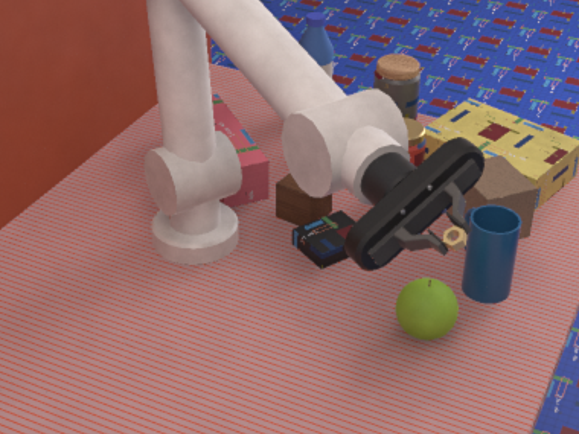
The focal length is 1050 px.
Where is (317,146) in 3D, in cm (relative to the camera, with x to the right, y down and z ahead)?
(2.8, -7.0, 104.5)

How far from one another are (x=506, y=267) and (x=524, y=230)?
15.9 cm

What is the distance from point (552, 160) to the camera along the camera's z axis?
1543 millimetres

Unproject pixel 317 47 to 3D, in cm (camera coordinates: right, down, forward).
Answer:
(4.5, -27.1, 166.6)

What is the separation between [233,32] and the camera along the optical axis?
3.756 ft

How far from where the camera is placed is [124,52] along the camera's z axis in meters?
1.657

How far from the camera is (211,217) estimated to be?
142.1 cm

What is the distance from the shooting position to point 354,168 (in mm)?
1025

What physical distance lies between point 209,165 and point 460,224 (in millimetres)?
497

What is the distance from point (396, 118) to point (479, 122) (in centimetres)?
59.3

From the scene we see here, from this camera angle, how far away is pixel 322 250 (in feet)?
4.639

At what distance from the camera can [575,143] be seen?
5.197ft

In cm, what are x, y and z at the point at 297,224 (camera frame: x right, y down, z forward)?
(1.2, 1.1, 150.5)

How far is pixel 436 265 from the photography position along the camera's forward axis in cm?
143.4

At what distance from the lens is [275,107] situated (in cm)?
111.8

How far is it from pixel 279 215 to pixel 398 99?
29.6cm
